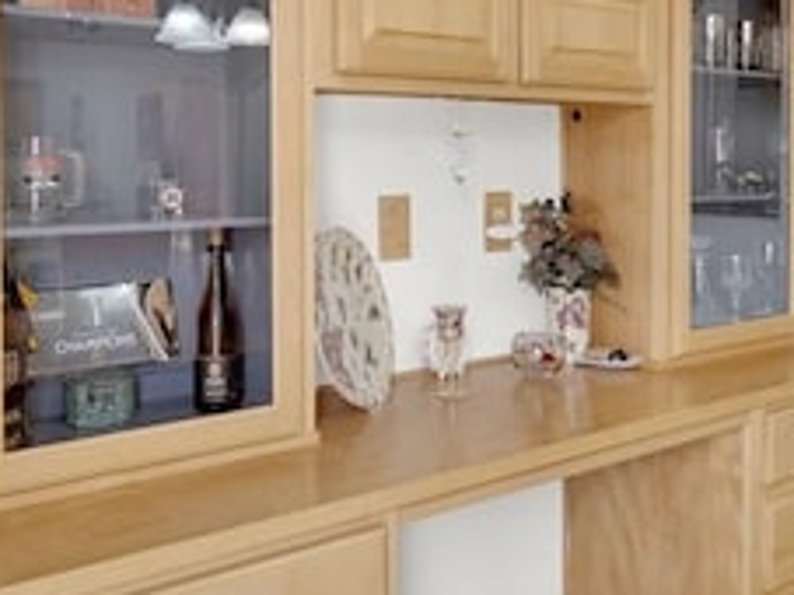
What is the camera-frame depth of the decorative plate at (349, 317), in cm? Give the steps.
Edges: (348, 228), (355, 408)
Real span across the line of sight ~ 36.6 cm
Apparent span = sqrt((355 - 348)**2 + (408 - 228)**2) = 180 px
Focal length ~ 940 px
Distance from the camera = focal length * real span / apparent span = 940 * 36.6 / 180 = 191.1 cm
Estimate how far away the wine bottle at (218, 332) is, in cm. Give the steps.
Edges: (221, 228), (220, 413)
Real span across the line of sight ~ 32.6 cm
Apparent span = sqrt((221 - 220)**2 + (413 - 228)**2) = 185 px
Distance from the camera = focal length * real span / apparent span = 940 * 32.6 / 185 = 165.6 cm
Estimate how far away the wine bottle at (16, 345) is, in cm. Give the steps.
Edges: (10, 264), (10, 450)
Real span across the line of sight ~ 28.2 cm
Apparent span = 450 - 264 = 186 px
Distance from the camera = focal length * real span / apparent span = 940 * 28.2 / 186 = 142.5 cm
